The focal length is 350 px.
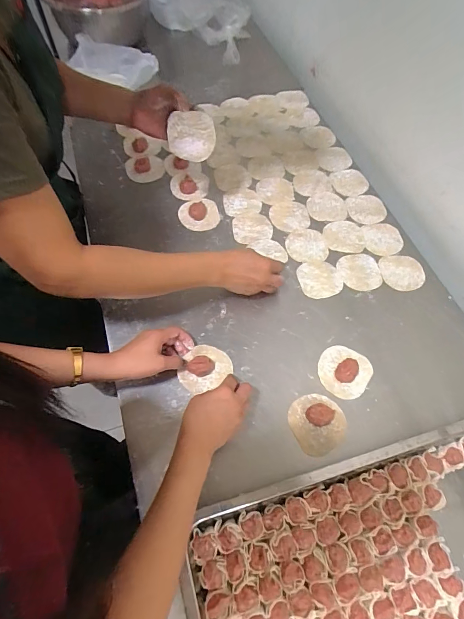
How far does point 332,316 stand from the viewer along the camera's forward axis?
2.026 ft

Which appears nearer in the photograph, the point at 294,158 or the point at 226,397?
the point at 226,397

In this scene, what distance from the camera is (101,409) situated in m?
1.263

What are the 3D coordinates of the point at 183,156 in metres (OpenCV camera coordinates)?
(-0.086, -0.271, 0.626)

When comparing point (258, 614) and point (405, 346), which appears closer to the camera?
point (258, 614)

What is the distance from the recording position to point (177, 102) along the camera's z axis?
23.10 inches

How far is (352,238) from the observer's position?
2.302 ft

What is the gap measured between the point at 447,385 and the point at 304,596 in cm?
35.8

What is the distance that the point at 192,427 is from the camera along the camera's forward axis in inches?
17.13

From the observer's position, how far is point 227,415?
457 mm

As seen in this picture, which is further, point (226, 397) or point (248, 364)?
point (248, 364)

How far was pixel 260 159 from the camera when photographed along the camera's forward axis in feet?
2.635

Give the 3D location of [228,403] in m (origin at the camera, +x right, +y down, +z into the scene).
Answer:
(-0.005, 0.123, 0.461)

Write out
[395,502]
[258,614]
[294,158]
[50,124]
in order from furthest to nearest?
1. [294,158]
2. [50,124]
3. [395,502]
4. [258,614]

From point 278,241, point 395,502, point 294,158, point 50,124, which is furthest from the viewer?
point 294,158

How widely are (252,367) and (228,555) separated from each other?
251 millimetres

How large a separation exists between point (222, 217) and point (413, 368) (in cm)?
44.9

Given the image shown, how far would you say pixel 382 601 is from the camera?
1.343 feet

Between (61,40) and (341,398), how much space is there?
4.499 ft

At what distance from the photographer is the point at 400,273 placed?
0.661 meters

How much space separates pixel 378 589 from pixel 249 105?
0.959 m

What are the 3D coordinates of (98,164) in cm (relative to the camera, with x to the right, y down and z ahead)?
(-31.3, -33.8, 82.9)

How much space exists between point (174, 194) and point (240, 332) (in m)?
0.353
